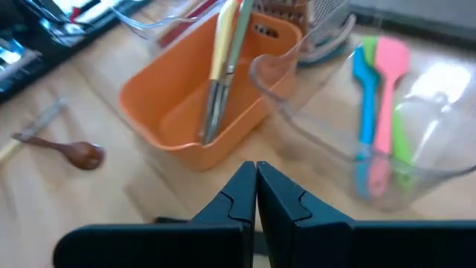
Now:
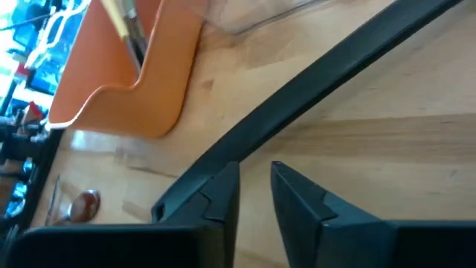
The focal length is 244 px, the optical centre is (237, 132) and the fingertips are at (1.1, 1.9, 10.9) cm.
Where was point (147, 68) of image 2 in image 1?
[221, 137]
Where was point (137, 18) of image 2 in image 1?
[231, 74]
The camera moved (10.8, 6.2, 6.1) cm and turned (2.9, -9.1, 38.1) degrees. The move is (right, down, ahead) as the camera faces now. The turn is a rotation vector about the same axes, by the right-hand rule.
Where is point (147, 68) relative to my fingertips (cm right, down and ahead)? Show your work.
Same point in image 1: (221, 137)
Lens distortion: small
With the camera's turn undone = (221, 137) rotated by (-2.9, 9.1, -38.1) degrees = (268, 145)
Shift in x = 268 - 147 = 121 px
Pixels from centre = 268 - 237 = 31 px
Depth = (focal length × move right - pixels from centre × move ahead) / shift = (244 × 10.8 - 31 × 6.1) / 121 = (2635.2 - 189.1) / 121 = 2446.1 / 121 = 20.2 cm
Right of the camera = (x - centre x) × depth / focal length = (147 - 237) × 20.2 / 244 = -7.5 cm
Down from the camera = (y - centre y) × depth / focal length = (68 - 132) × 20.2 / 244 = -5.3 cm
From the fingertips = (right, down, depth) - fingertips = (-7.5, -5.3, 20.2) - (1.1, 1.9, 10.9) = (-8.6, -7.2, 9.3) cm
Would closing now pinch that exact spot? no
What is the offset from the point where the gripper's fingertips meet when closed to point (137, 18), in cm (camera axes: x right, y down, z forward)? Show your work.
Same point in image 1: (231, 74)
Lens distortion: small
With the camera's turn undone = (231, 74) rotated by (-2.9, 9.1, -38.1) degrees = (237, 90)
Shift in x = 237 - 137 = 100 px
Pixels from centre = 237 - 237 = 0 px
Depth = (focal length × move right - pixels from centre × move ahead) / shift = (244 × 10.8 - 0 × 6.1) / 100 = (2635.2 - 0) / 100 = 2635.2 / 100 = 26.4 cm
Right of the camera ≈ -11.0 cm
Down from the camera ≈ -12.4 cm
From the fingertips = (right, down, depth) - fingertips = (-11.0, -12.4, 26.4) - (1.1, 1.9, 10.9) = (-12.1, -14.3, 15.5) cm
Would closing now pinch that exact spot? no
